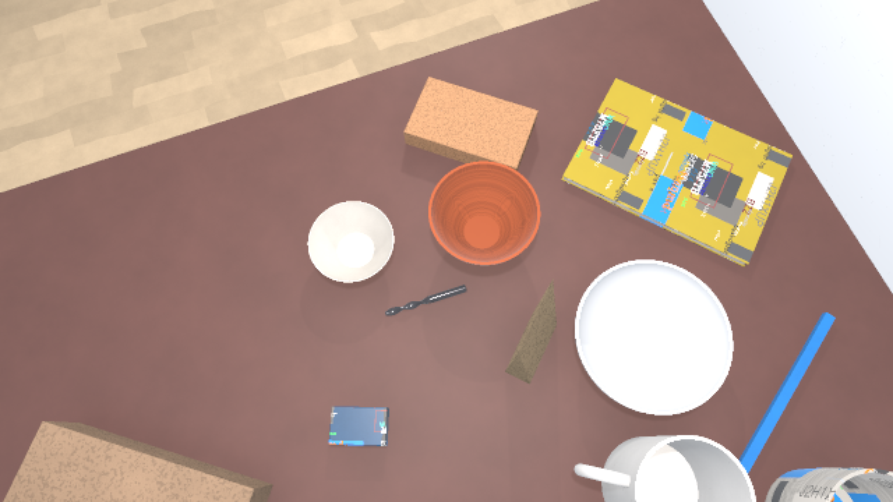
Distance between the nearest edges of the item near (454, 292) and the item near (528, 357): 7.1 centimetres
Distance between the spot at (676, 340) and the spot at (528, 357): 17.6 centimetres
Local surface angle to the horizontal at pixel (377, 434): 1 deg
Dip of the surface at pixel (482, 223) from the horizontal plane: 1 deg
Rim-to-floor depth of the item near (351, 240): 2.9 centimetres
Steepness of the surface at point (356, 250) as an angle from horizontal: 0 deg
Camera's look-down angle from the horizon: 71 deg
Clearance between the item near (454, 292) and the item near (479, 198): 3.0 centimetres
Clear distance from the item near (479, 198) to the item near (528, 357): 4.8 centimetres
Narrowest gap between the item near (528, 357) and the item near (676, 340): 1.9 centimetres
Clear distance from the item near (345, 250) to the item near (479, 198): 4.3 centimetres
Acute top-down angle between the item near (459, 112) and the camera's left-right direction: 21 deg
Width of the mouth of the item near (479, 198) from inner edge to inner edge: 10.5 centimetres
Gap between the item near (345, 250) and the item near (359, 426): 12.0 centimetres
